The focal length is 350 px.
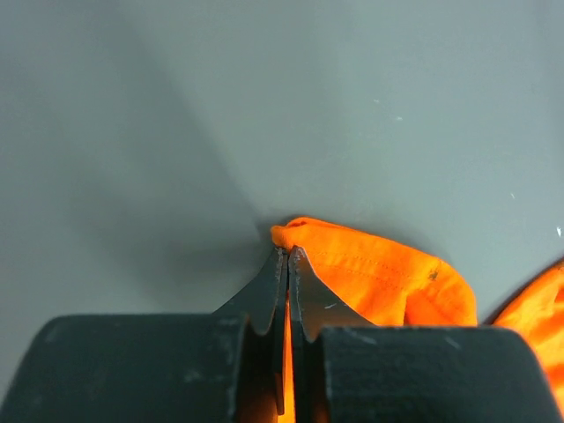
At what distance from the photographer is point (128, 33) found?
0.113 metres

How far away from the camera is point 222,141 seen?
0.132 m

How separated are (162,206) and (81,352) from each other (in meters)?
0.101

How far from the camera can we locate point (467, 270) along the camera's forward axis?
20.1 centimetres

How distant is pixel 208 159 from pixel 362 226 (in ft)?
0.260

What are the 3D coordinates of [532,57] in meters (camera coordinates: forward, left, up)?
(0.185, -0.134, 0.084)

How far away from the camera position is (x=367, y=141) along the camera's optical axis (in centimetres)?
15.6

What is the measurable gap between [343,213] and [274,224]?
0.034 m

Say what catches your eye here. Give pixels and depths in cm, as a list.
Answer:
- orange cloth (379, 275): 16.6 cm

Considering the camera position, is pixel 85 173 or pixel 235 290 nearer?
pixel 85 173

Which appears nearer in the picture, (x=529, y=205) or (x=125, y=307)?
(x=125, y=307)

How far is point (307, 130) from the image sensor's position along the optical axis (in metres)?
0.144

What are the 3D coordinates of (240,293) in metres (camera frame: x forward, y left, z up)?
(0.095, 0.013, -0.022)

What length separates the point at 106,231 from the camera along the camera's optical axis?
0.123 meters

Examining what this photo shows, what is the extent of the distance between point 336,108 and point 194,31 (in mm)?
63

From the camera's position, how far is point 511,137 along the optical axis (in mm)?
192

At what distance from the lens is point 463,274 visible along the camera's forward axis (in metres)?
0.201

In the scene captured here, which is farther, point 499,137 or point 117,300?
point 499,137
